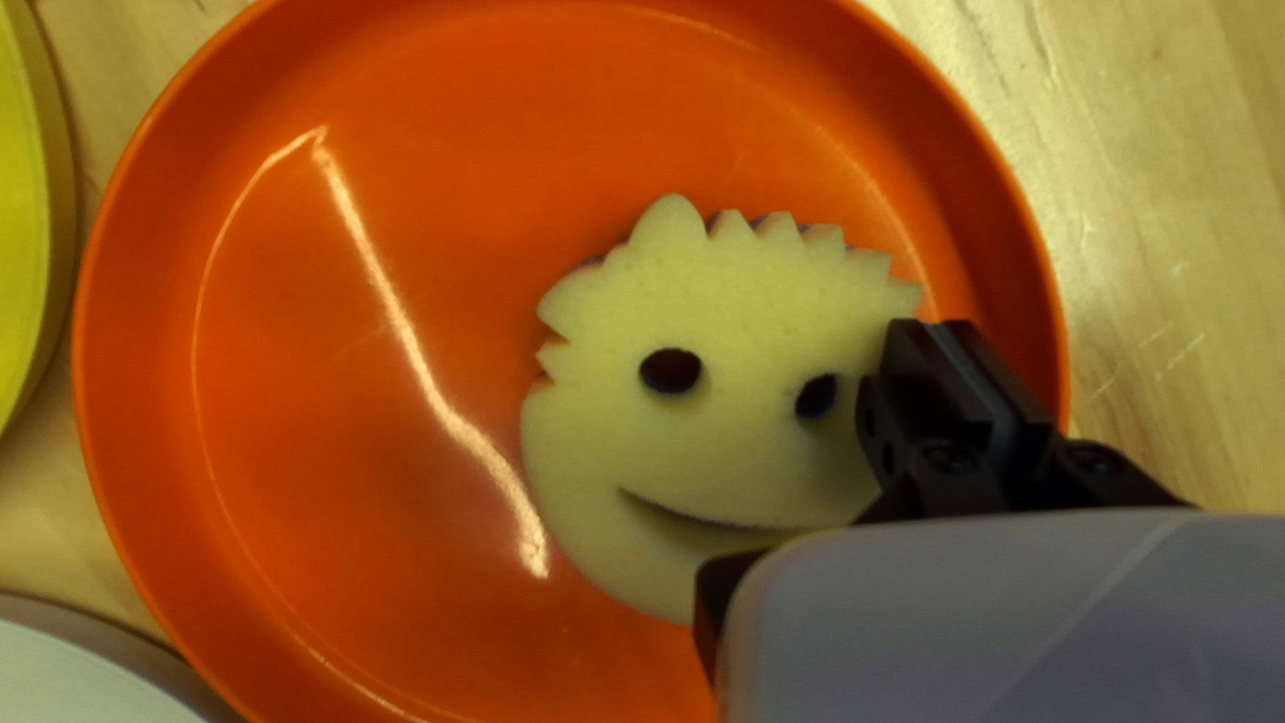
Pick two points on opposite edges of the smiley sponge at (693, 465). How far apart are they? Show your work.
True size ~ 10.0 cm
Edge pixels: (661, 618), (747, 221)
Apparent size = sqrt((747 - 661)**2 + (618 - 221)**2) = 406 px
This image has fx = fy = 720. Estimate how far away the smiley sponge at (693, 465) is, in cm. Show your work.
Depth = focal length * true size / apparent size = 720 * 10.0 / 406 = 17.7 cm
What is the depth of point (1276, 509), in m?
0.211
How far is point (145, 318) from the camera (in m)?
0.189
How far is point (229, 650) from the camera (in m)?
0.205
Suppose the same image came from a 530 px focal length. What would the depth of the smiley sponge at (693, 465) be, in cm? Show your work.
Depth = focal length * true size / apparent size = 530 * 10.0 / 406 = 13.1 cm
